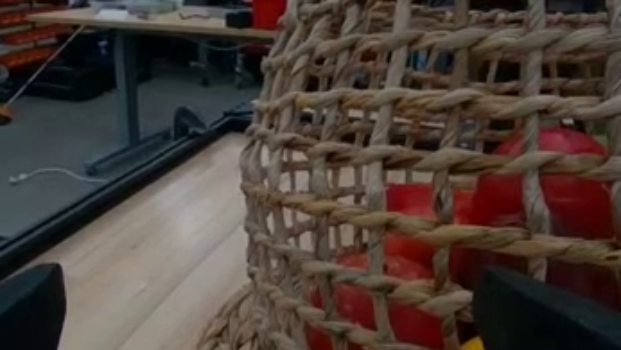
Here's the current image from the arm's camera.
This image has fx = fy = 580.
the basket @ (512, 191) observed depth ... 181 millimeters.
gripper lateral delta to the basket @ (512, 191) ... Right by 78 millimeters.
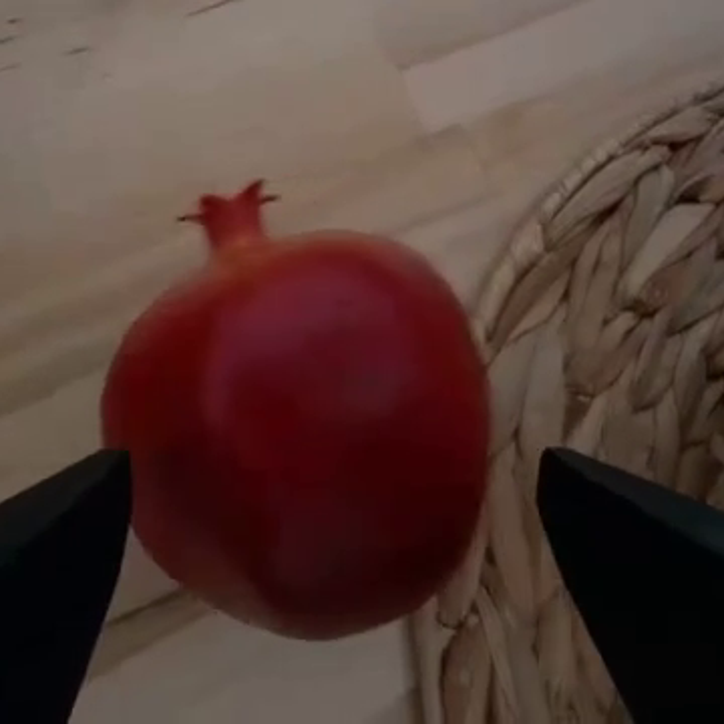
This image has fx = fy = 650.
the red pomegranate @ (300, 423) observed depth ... 101 millimeters.
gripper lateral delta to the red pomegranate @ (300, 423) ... Left by 8 millimeters.
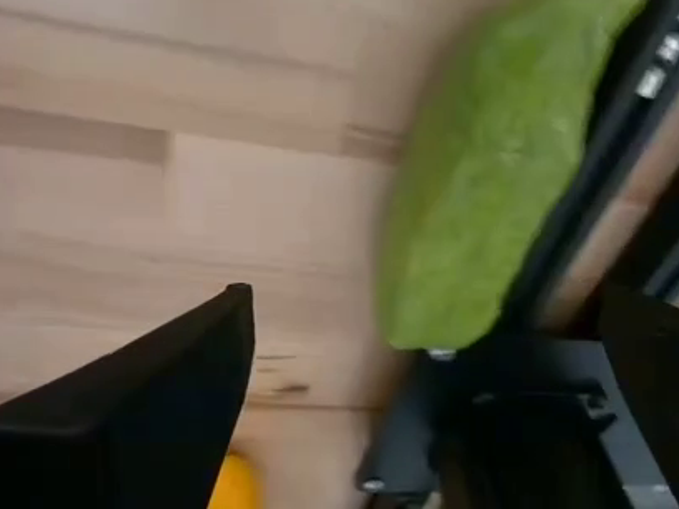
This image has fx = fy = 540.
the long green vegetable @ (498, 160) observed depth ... 140 millimeters.
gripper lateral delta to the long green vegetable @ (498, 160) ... Right by 19 millimeters.
